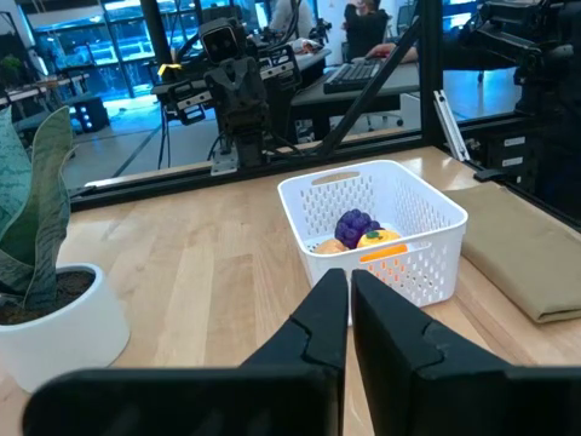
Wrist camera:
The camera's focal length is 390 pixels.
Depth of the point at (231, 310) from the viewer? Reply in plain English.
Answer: The depth is 40.9 cm.
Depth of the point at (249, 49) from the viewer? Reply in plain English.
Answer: The depth is 57.1 cm.
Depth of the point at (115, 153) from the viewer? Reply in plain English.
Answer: The depth is 367.7 cm.
